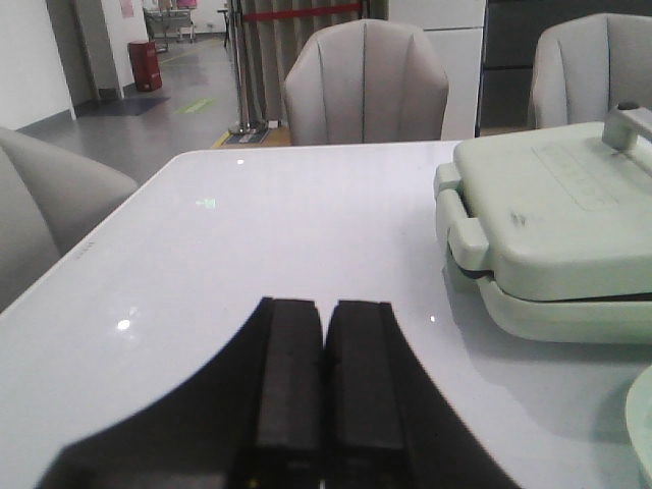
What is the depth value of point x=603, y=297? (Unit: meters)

That's 0.336 meters.

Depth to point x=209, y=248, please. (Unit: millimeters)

Approximately 581 millimeters.

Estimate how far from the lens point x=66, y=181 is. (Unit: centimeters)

Close to 70.7 centimeters.

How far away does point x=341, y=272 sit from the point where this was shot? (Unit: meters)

About 0.513 meters.

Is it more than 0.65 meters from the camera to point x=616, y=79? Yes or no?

yes

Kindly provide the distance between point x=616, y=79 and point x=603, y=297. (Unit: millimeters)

My estimate is 1193 millimeters.

